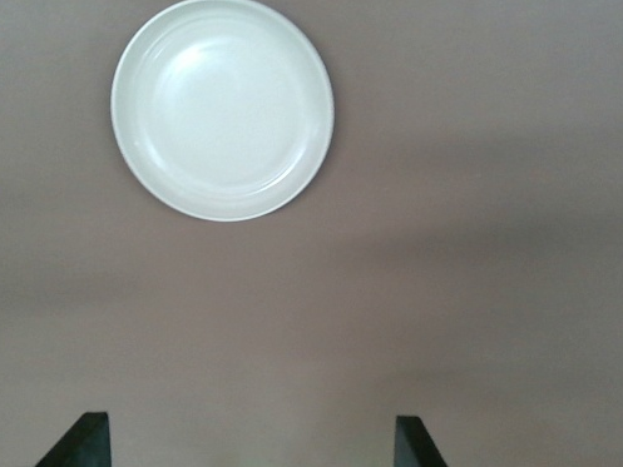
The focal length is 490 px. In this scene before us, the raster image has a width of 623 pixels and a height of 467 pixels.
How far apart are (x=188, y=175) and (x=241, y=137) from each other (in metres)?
0.064

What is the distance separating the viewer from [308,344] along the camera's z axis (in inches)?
21.89

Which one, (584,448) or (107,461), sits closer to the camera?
(107,461)

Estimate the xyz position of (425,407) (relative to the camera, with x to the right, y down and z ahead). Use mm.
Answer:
(140, 215, 597)

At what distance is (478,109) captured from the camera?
0.476 meters

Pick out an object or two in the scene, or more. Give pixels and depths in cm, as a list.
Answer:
- beige plate [222,109]: 45.5 cm

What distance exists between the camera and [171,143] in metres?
0.460

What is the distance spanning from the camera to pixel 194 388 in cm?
56.8

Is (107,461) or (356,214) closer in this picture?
(107,461)

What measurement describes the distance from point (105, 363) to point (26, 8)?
0.374m

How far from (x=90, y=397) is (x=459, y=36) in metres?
0.561

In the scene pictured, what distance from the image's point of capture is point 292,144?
18.46 inches

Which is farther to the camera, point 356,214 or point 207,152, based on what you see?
point 356,214

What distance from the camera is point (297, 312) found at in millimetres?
540

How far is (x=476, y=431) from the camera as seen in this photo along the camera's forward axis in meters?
0.616

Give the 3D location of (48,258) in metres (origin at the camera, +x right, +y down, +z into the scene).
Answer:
(-0.280, 0.027, 0.500)

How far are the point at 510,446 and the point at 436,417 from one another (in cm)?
11.5

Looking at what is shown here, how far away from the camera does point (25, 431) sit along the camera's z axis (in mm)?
575
